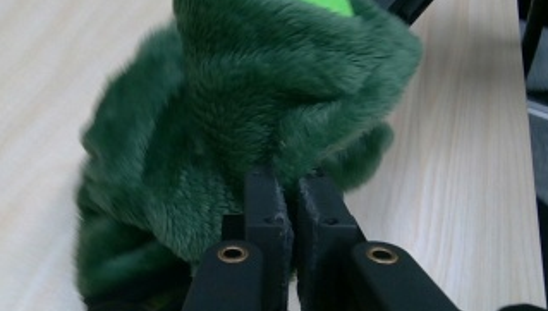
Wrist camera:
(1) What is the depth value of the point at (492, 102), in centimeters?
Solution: ~26.9 cm
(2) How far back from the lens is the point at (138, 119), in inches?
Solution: ~4.7 in
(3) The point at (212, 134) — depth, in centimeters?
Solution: ~10.6 cm
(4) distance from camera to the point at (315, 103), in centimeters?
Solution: ~9.9 cm
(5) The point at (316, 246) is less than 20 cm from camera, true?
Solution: yep
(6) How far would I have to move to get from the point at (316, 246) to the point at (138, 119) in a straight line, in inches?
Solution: ~2.9 in
